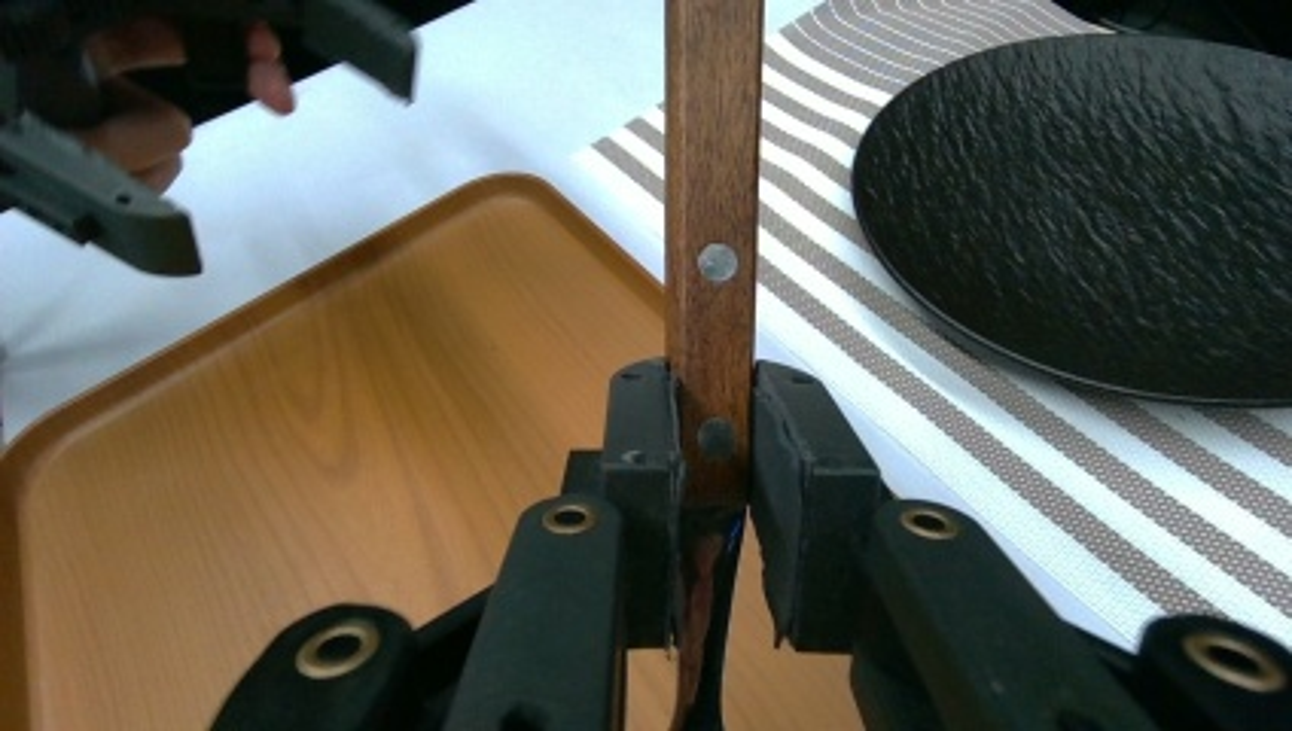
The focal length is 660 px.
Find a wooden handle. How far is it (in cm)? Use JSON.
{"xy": [723, 111], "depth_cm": 8.6}
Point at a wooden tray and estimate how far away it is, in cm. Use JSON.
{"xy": [306, 464], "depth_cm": 25.9}
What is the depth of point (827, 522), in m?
0.071
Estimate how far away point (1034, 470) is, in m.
0.218
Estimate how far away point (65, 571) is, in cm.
24.9
